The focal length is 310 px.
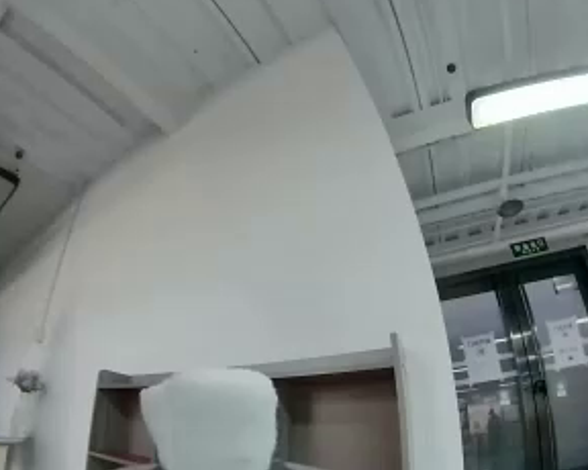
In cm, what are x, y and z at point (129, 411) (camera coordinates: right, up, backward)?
(-53.0, -57.0, -79.7)

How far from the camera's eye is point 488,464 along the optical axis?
7.267ft

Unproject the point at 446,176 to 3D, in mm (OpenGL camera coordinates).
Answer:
(1167, 472, -2399)

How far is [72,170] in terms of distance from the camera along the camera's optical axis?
194.4cm

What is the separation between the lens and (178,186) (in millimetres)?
1369

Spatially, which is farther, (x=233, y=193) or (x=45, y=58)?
(x=45, y=58)

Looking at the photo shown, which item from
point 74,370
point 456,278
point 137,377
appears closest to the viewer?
point 137,377

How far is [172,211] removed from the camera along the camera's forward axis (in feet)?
4.228

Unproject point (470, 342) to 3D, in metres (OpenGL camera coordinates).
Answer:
(1.867, -1.007, -2.960)

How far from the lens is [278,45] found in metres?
1.626

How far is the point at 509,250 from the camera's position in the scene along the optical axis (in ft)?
9.809

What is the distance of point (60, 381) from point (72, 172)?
5.192ft

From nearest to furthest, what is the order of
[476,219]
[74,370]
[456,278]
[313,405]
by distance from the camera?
[313,405] → [74,370] → [476,219] → [456,278]

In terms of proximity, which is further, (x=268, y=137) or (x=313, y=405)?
(x=268, y=137)

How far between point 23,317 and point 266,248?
1.980m

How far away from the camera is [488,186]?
2.338 m

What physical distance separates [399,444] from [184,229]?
3.339 feet

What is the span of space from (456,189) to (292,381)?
2.401 metres

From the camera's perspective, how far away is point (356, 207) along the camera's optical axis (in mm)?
881

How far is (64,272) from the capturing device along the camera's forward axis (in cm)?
156.1

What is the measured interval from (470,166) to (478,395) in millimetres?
2088

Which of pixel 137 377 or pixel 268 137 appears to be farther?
pixel 268 137

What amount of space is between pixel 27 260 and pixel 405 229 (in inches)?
114.73
